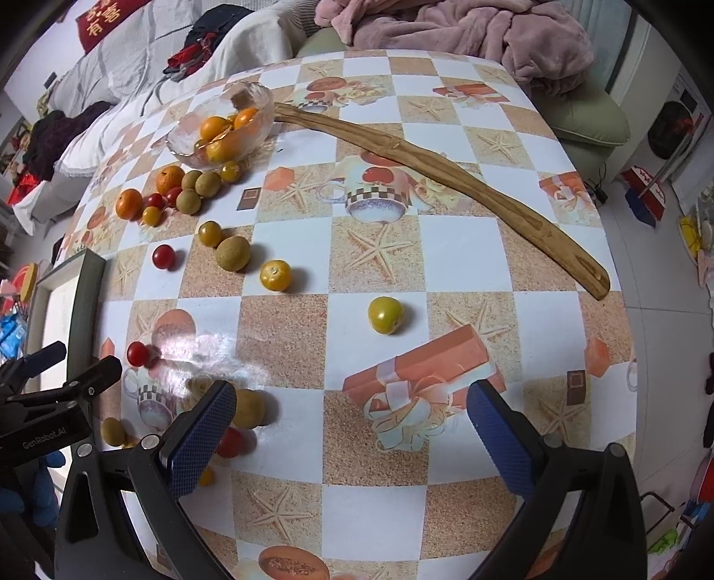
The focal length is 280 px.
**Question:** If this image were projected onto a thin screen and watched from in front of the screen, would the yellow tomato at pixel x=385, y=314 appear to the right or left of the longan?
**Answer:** Right

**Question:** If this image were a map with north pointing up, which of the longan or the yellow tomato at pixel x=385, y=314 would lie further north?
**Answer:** The yellow tomato

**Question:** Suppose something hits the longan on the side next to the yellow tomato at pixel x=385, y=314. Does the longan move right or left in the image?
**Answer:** Left

